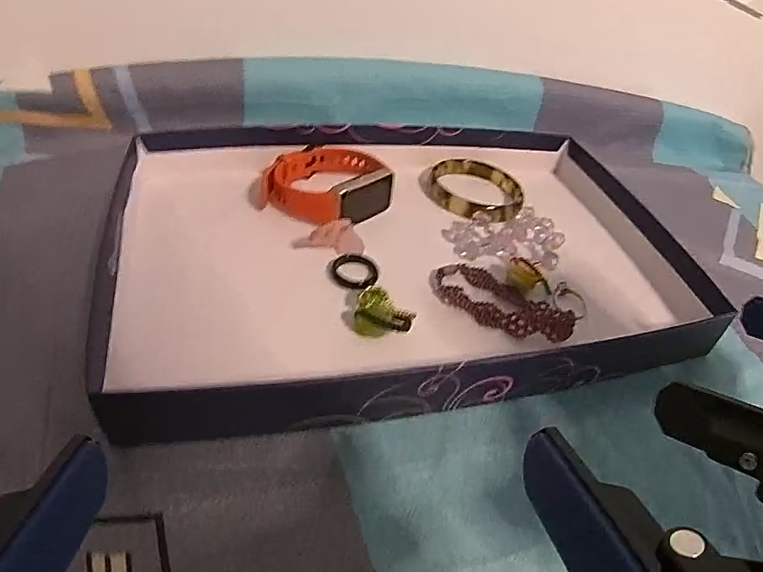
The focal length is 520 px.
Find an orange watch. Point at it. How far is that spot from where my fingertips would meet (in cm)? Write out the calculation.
Where the fingertips would meet: at (312, 425), depth ≈ 13.1 cm
Orange watch: at (354, 199), depth ≈ 26.0 cm
Forward = object depth - fingertip depth = 26.0 - 13.1 = 12.9 cm
Right of the fingertips ≈ 2.1 cm
Down from the fingertips ≈ -8.0 cm
Straight-line distance = √(forward² + right² + down²) = √(12.9² + 2.1² + (-8.0)²) = 15.3 cm
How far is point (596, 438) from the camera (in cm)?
18.3
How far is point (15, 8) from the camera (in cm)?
28.6
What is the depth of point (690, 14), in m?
0.375
